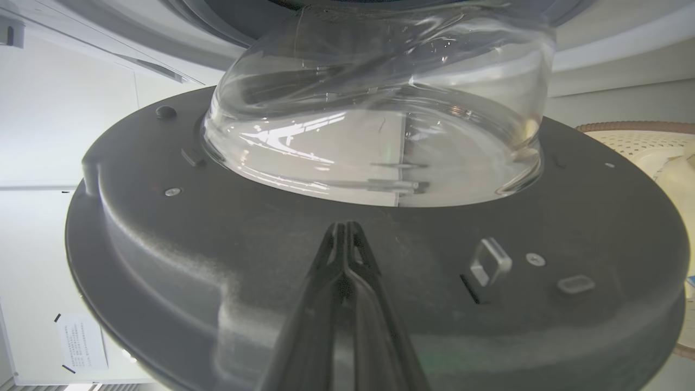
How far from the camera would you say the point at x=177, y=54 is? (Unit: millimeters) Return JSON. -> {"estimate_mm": 279}
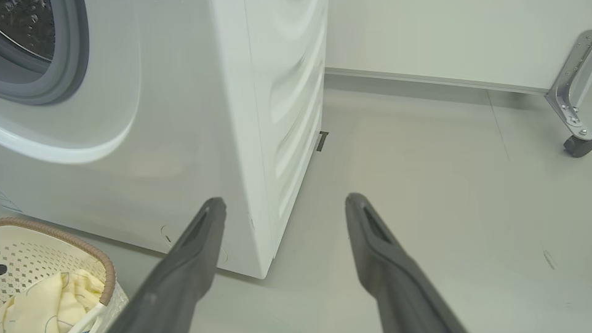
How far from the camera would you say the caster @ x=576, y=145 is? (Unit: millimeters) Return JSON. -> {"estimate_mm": 701}
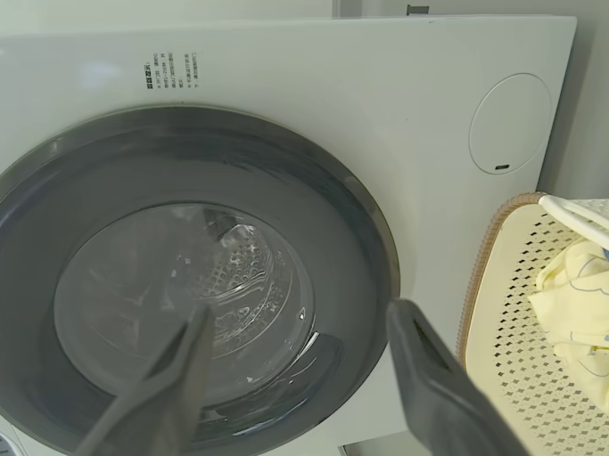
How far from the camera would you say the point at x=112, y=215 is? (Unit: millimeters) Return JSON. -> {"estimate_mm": 425}
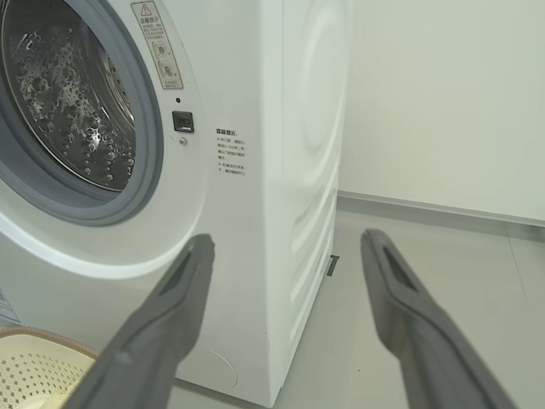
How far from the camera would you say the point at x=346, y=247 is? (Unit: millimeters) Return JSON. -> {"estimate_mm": 964}
